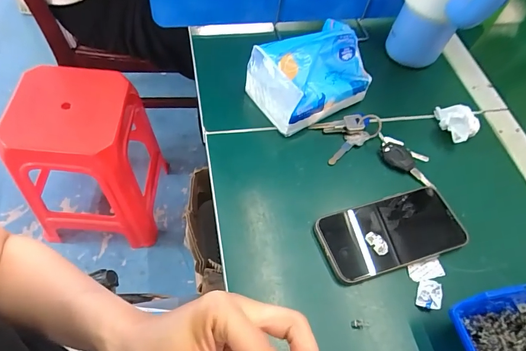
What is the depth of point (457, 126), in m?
0.444
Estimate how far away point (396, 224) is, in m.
0.378
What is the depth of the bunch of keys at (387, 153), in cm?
44.2
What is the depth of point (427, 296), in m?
0.346
